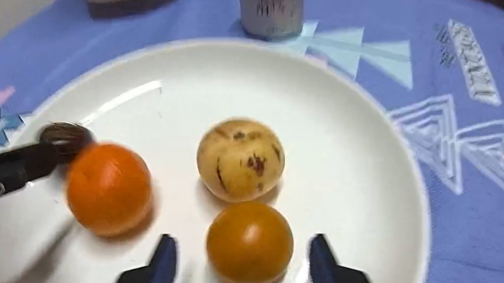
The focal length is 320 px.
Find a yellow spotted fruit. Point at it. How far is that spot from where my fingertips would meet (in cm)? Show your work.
Where the fingertips would meet: at (244, 251), depth ≈ 12.9 cm
Yellow spotted fruit: at (240, 158), depth ≈ 14.8 cm
Ahead = object depth - fingertip depth = 14.8 - 12.9 = 1.9 cm
Right of the fingertips ≈ -0.2 cm
Down from the fingertips ≈ -3.8 cm
Distance = √(ahead² + right² + down²) = √(1.9² + (-0.2)² + (-3.8)²) = 4.3 cm
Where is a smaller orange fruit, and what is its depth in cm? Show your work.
Position in the image: (250, 245)
Opposite edges: (207, 256), (292, 236)
Size in pixels = √((292 - 207)² + (256 - 236)²) = 87 px
Real size ≈ 3.6 cm
Distance = focal length · real size / size in pixels = 320 · 3.6 / 87 = 13.2 cm
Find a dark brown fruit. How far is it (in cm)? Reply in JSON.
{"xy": [65, 135], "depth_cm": 17.7}
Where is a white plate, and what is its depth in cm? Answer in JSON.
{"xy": [352, 111], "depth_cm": 18.6}
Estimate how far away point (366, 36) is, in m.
0.303
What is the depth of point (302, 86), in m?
0.210
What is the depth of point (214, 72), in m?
0.233
